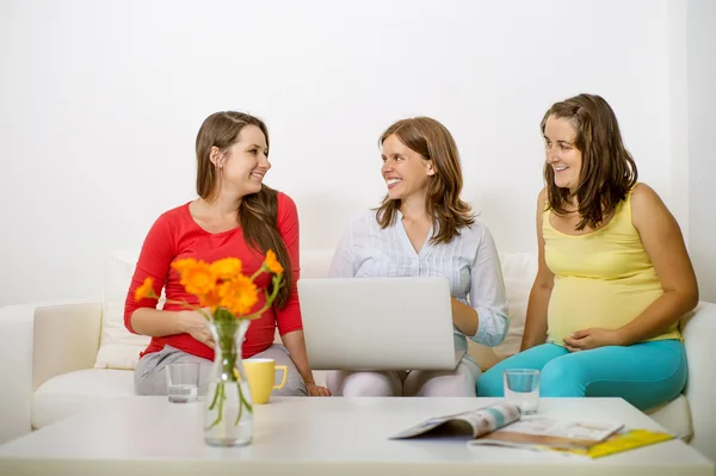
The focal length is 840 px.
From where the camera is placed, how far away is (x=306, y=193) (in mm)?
3334

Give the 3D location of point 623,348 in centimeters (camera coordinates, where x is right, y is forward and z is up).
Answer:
(73, 232, -31)

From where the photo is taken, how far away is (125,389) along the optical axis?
2559 mm

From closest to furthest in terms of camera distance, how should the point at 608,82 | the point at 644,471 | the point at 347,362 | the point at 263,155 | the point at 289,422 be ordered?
the point at 644,471, the point at 289,422, the point at 347,362, the point at 263,155, the point at 608,82

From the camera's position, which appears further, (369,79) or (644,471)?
(369,79)

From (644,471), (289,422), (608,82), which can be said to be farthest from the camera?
(608,82)

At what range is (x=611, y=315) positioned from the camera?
7.95 feet

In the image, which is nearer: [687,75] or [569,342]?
[569,342]

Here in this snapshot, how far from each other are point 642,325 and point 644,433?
0.92 meters

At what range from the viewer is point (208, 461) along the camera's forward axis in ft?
4.47

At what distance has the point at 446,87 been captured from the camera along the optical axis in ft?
10.8

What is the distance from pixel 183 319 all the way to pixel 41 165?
58.3 inches

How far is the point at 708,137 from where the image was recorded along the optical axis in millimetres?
2900

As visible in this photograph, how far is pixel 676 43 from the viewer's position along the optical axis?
122 inches

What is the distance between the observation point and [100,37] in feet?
11.4

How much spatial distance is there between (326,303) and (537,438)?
2.36 feet

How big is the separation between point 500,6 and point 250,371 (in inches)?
79.7

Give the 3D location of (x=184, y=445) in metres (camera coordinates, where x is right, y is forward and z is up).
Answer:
(-0.30, 1.47, -0.36)

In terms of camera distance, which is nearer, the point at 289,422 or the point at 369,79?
the point at 289,422

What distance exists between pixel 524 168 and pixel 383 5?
854 millimetres

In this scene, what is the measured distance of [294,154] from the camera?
11.0 ft

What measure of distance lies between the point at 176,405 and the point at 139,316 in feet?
2.14

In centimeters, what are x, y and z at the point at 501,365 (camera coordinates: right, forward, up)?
(42, 246, -37)
